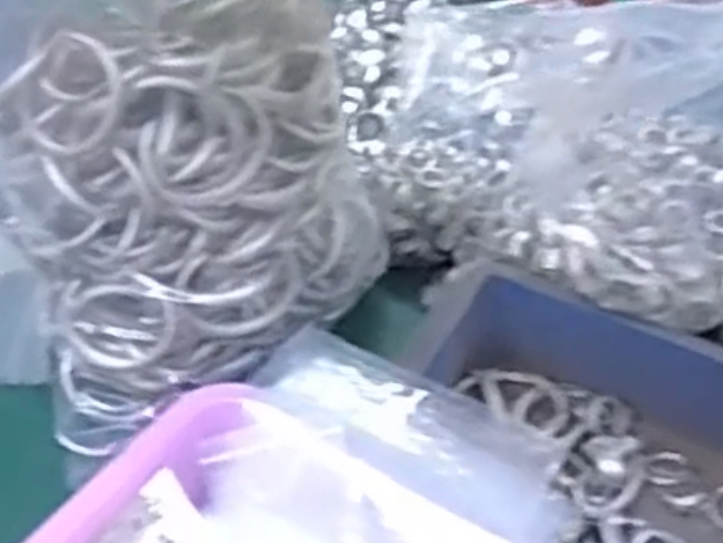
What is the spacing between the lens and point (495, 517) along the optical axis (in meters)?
0.509

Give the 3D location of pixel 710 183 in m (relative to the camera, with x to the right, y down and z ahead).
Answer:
(0.197, -0.052, 0.663)

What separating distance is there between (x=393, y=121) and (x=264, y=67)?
0.863 feet

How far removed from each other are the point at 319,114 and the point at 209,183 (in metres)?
0.074

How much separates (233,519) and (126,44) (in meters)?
0.245

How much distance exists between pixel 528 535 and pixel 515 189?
0.252 m

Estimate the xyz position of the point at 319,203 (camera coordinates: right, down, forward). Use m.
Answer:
(-0.025, -0.038, 0.587)

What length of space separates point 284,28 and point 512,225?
211mm

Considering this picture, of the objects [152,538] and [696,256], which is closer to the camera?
[152,538]

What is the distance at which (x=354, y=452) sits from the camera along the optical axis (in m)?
0.522

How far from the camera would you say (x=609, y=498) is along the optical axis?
23.84 inches

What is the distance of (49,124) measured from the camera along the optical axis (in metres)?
0.534

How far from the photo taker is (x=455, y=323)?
1.996ft

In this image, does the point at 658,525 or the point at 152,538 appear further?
the point at 658,525

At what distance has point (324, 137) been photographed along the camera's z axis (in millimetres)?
578

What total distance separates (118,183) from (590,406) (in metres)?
0.300

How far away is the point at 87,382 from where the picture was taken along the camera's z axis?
1.979 feet

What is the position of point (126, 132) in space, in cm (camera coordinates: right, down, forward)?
(-11.6, -6.8, 50.7)

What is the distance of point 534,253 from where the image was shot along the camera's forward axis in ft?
2.138

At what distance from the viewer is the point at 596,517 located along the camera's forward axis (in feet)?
1.934
